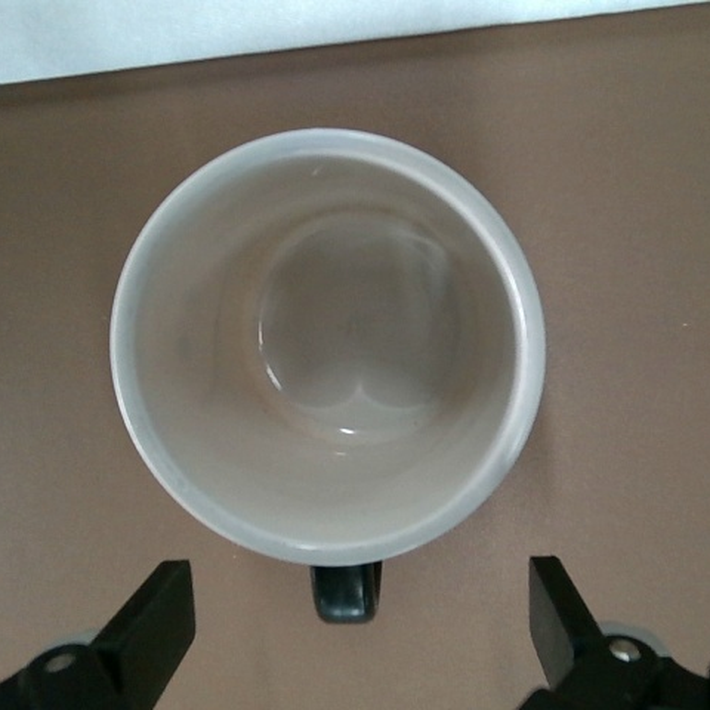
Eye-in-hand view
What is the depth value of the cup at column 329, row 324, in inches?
8.2in
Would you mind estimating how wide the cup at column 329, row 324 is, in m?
0.096m
